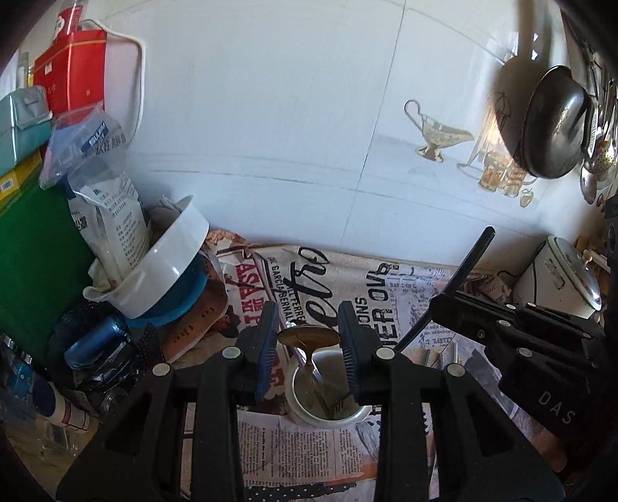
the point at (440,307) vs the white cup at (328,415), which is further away The white cup at (328,415).
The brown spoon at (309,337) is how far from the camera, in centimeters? ~12.4 cm.
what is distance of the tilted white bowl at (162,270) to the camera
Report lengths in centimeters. ~21.4 cm.
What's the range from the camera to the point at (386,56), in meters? ~0.214 m.
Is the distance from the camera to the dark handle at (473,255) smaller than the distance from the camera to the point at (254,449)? Yes.
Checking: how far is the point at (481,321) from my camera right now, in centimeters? ~9.2 cm.
